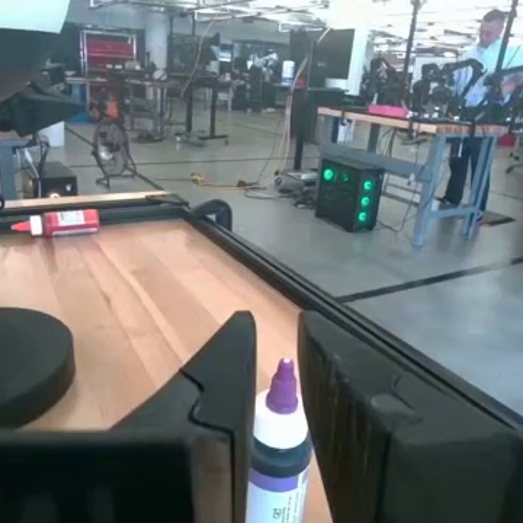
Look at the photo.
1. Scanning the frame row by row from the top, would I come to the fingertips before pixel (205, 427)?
yes
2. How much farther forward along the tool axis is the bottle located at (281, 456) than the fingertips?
40 millimeters
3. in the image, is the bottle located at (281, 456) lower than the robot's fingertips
yes
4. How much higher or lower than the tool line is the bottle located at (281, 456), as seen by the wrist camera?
down: 71 millimeters
